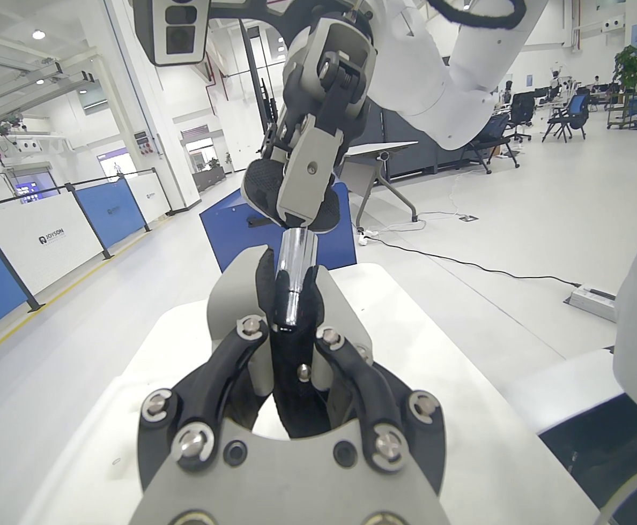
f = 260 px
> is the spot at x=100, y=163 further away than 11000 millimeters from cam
no
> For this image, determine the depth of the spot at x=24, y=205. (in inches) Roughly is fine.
Depth: 97 inches.
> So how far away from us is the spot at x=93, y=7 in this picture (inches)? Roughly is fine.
Close to 136 inches.
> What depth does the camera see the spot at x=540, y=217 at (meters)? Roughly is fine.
Roughly 2.21 meters.
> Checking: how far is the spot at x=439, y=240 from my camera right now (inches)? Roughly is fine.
Estimated at 86 inches.
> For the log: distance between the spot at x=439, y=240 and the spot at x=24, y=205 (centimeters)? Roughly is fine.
About 436 centimeters.
